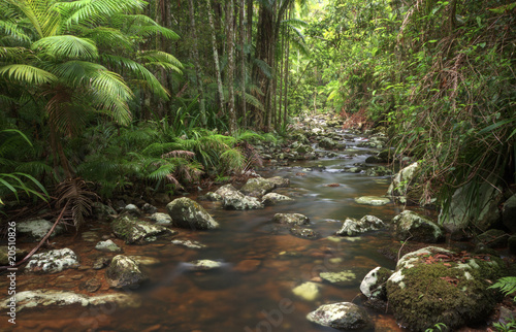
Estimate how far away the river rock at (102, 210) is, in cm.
446.9
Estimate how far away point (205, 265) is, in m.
3.31
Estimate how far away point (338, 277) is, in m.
3.02
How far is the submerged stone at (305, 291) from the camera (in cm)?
281.9
